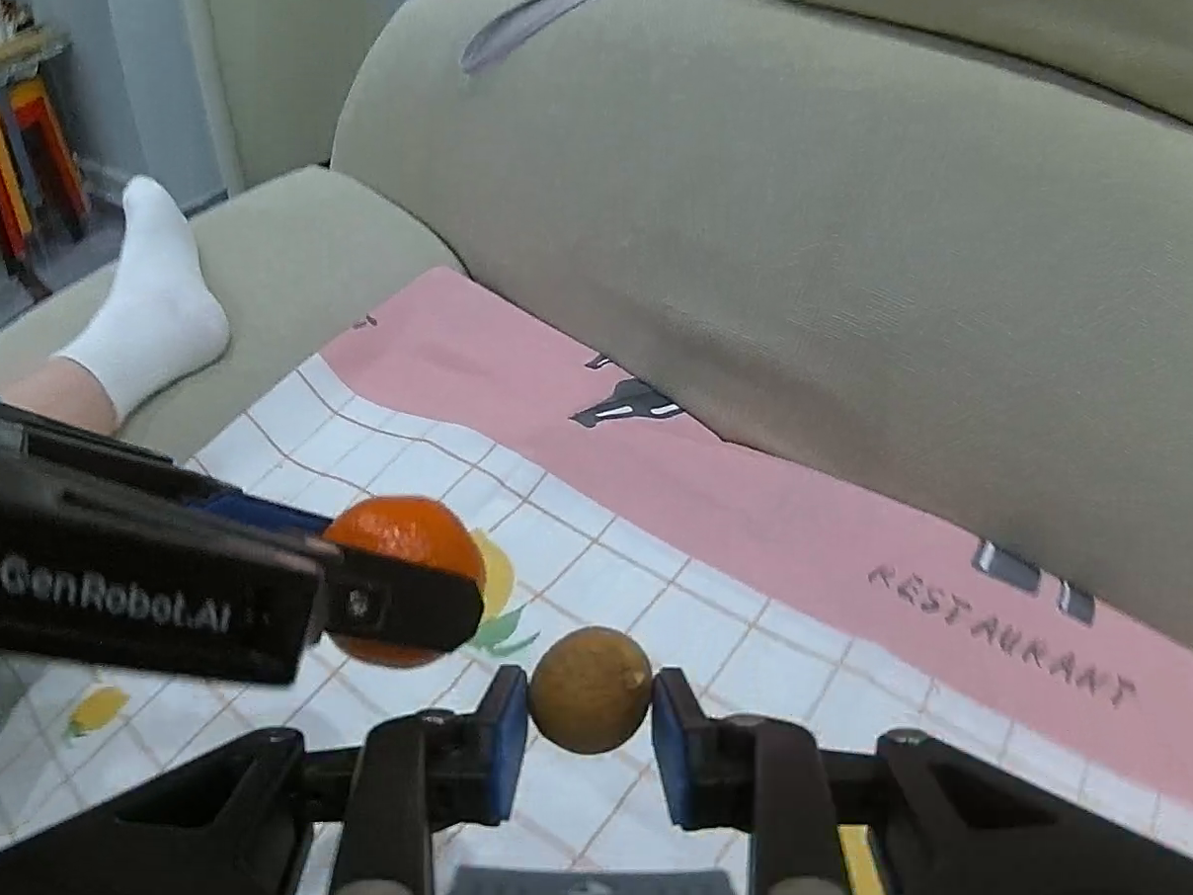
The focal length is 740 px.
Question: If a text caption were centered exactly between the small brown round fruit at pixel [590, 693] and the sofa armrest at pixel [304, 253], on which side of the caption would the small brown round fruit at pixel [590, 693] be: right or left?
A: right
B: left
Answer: A

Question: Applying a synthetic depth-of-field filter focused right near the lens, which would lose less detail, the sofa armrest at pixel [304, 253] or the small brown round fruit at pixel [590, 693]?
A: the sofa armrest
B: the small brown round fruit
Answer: B

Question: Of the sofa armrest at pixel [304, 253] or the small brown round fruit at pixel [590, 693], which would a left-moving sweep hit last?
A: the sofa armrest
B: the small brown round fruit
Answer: A

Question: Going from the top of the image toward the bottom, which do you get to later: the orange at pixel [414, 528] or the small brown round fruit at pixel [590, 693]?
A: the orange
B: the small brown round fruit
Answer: B

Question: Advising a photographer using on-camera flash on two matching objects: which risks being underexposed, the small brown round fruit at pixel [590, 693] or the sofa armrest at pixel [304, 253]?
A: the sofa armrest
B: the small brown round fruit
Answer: A

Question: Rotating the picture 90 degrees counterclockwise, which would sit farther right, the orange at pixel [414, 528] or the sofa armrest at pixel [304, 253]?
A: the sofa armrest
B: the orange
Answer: B

